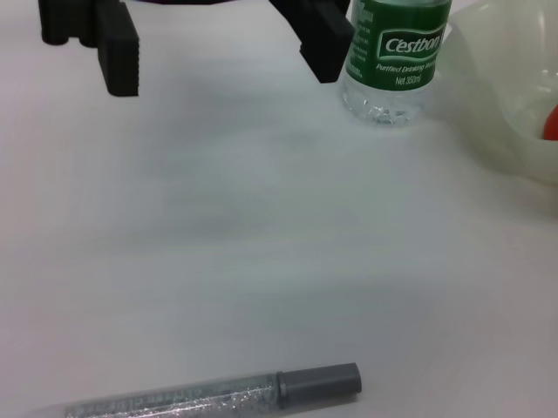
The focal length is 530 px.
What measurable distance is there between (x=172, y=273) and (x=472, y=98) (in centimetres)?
19.5

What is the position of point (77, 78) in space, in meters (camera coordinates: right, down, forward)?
(-0.153, -0.097, 0.391)

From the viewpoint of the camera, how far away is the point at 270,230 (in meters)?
0.283

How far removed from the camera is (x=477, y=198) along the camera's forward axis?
1.006 feet

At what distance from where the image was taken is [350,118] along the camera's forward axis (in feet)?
1.198

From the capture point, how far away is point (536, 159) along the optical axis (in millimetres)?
291

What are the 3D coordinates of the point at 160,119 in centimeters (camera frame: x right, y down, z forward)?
(-8.4, -6.1, 35.7)

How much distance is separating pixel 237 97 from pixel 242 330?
0.649 ft

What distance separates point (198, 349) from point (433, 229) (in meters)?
0.141

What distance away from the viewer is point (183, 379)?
0.715 ft

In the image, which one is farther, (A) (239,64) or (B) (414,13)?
(A) (239,64)

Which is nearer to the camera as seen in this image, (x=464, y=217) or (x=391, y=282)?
(x=391, y=282)

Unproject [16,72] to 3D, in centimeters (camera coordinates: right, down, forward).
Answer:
(-19.9, -10.2, 39.5)

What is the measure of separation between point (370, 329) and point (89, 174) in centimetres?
18.6

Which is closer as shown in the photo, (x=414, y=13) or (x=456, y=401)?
(x=456, y=401)

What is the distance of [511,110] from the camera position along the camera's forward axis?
376mm

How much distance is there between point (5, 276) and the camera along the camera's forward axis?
25.4 cm

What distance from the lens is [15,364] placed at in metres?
0.221

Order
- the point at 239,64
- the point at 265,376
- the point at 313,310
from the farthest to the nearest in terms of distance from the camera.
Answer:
1. the point at 239,64
2. the point at 313,310
3. the point at 265,376

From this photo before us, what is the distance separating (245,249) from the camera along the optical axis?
0.893 feet

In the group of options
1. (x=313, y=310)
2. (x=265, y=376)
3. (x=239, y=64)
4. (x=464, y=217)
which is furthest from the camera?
(x=239, y=64)

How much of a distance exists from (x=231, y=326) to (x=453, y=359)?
98 millimetres

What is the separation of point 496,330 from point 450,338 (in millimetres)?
22
